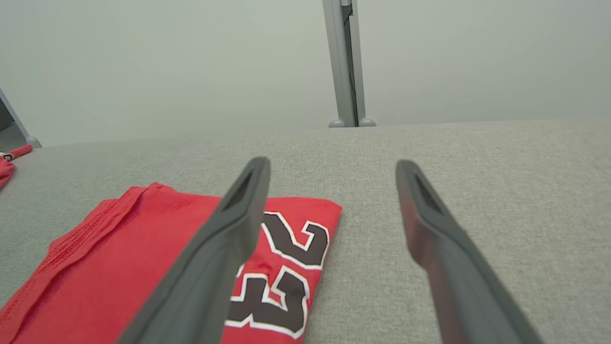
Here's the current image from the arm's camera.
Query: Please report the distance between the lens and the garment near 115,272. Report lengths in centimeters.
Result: 24 centimeters
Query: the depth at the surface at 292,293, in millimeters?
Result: 199 millimeters
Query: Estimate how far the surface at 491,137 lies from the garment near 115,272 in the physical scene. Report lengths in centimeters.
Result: 38 centimeters
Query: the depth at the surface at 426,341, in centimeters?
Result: 18 centimeters
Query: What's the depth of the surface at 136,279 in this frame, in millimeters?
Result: 230 millimeters
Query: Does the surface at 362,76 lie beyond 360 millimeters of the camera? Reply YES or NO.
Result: YES
